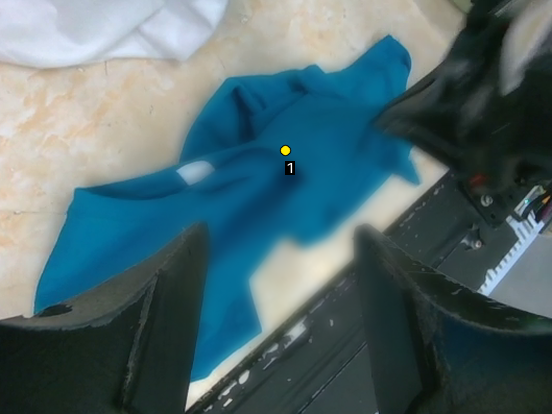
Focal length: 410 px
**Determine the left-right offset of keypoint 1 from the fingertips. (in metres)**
right by 0.002

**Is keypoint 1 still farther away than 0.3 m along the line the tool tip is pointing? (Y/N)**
N

